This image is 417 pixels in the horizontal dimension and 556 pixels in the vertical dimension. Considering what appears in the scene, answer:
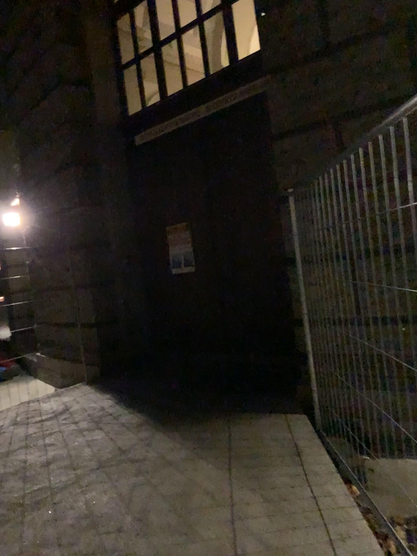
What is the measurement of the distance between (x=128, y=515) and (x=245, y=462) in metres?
0.78

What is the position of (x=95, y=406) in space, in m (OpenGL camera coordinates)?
(-1.06, -1.27, -4.38)

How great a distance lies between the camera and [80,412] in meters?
4.25

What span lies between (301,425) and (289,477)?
70cm

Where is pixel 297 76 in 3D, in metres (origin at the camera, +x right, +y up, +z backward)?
(0.70, 1.52, -3.61)

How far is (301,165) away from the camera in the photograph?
143 inches

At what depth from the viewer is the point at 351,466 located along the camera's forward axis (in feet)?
8.66

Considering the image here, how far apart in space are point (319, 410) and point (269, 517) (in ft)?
3.57

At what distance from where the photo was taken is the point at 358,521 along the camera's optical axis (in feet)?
7.20

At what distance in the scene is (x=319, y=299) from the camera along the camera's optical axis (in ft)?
9.94

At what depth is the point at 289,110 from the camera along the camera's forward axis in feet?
12.1

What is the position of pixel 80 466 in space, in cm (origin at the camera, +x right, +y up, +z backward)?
(-86, -132, -313)

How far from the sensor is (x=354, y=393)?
2.50 metres

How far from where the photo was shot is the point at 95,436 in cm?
363

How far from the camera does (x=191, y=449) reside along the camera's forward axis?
3174 millimetres

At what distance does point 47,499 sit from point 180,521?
0.91 meters
